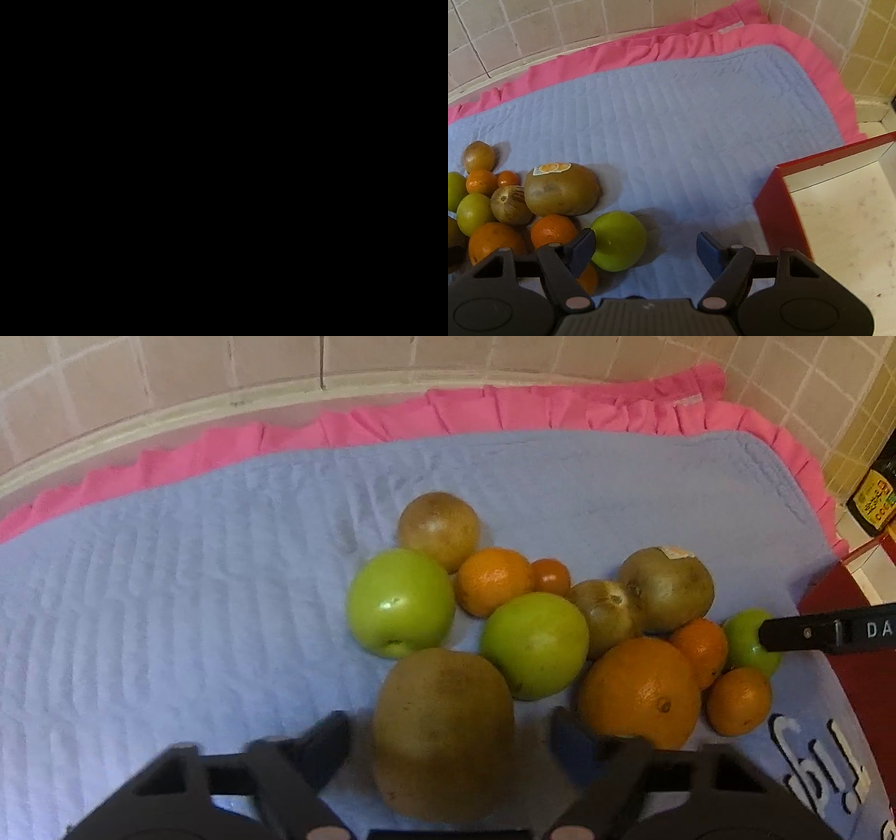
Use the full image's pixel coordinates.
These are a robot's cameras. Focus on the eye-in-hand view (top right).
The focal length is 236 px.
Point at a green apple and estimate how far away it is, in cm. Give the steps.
Location: (620, 240)
Edge pixels: (618, 210), (620, 271)
Size in pixels = sqrt((620 - 618)^2 + (271 - 210)^2) = 61 px
Real size ≈ 4.7 cm
Distance = focal length * real size / size in pixels = 236 * 4.7 / 61 = 18.2 cm
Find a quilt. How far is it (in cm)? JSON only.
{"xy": [677, 132], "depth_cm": 25.4}
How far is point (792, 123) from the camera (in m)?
0.246
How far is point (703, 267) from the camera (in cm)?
18.6
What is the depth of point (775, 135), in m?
0.242
